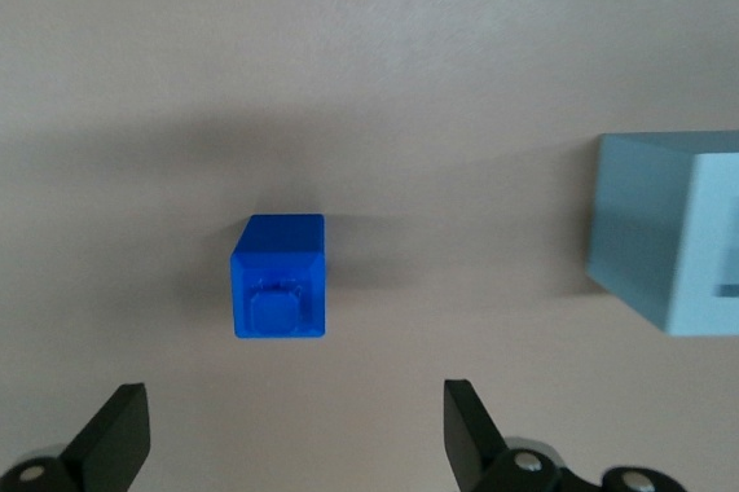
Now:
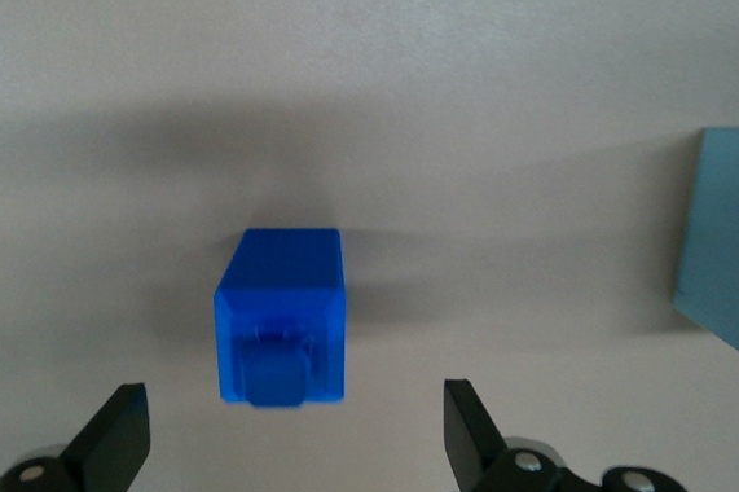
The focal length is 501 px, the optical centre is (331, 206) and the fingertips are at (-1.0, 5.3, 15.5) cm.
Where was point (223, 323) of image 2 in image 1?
[237, 277]
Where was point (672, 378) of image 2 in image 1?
[587, 332]
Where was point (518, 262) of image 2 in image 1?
[463, 239]
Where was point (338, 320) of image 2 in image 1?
[320, 277]
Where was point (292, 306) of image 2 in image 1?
[287, 265]
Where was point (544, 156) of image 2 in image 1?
[481, 156]
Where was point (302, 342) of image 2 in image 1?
[293, 290]
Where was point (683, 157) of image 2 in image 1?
[586, 157]
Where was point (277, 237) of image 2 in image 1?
[276, 219]
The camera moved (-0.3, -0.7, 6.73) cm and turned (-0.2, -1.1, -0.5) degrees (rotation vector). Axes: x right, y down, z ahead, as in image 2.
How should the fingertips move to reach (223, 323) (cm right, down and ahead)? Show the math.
Match in image 1: (237, 277)
Lens distortion: small
Corrected for the turn = (237, 277) rotated by (0.2, 1.1, 0.5) degrees = (246, 274)
Disparity in y = 274 - 323 = -49 px
Pixels from centre = 274 - 206 = 68 px
Depth = (focal length · move down - pixels from centre · move ahead) / disparity = (501 · (-0.7) - 68 · 6.73) / (-49) = (-350.7 - 457.64) / (-49) = -808.34 / (-49) = 16.5 cm
Right of the camera = (x - centre x) · depth / focal length = (223 - 331) · 16.5 / 501 = -3.6 cm
Down from the camera = (y - centre y) · depth / focal length = (323 - 206) · 16.5 / 501 = 3.9 cm
Offset = (right, down, depth) - fingertips = (-3.6, 3.9, 16.5) - (-1.0, 5.3, 15.5) = (-2.6, -1.4, 1.0) cm
Between the fingers? maybe
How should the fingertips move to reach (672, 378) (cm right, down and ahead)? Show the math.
Match in image 1: (587, 332)
Lens distortion: small
Corrected for the turn = (587, 332) rotated by (0.2, 1.1, 0.5) degrees = (598, 334)
Disparity in x = 598 - 672 = -74 px
Pixels from centre = 598 - 331 = 267 px
Depth = (focal length · move right - pixels from centre · move ahead) / disparity = (501 · (-0.3) - 267 · 6.73) / (-74) = (-150.3 - 1796.91) / (-74) = -1947.21 / (-74) = 26.3 cm
Right of the camera ≈ 18.1 cm
Down from the camera ≈ 9.2 cm
Offset = (right, down, depth) - fingertips = (18.1, 9.2, 26.3) - (-1.0, 5.3, 15.5) = (19.1, 3.9, 10.8) cm
Between the fingers? no
